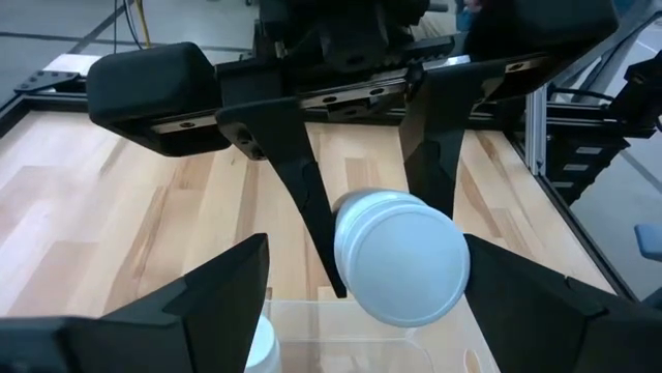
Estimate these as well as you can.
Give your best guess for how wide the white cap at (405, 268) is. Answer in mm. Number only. 36
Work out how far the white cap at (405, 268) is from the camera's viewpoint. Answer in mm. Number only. 97
